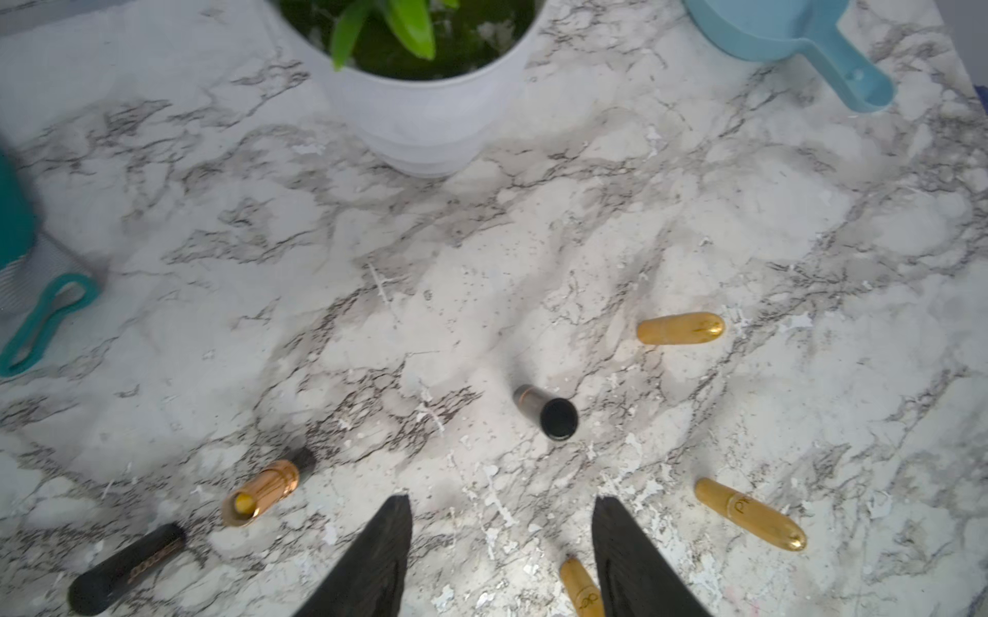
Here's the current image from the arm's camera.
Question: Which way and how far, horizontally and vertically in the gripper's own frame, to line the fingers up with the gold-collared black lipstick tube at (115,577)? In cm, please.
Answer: 18.9 left, 9.6 down

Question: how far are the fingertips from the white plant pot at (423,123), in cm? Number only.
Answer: 15.3

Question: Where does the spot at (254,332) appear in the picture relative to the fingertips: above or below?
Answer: above

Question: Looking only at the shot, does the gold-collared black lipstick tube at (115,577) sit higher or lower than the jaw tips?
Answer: lower

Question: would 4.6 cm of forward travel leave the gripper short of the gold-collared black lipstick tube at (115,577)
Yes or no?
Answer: no

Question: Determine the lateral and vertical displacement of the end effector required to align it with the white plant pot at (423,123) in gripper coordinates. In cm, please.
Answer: 3.5 left, 9.0 up

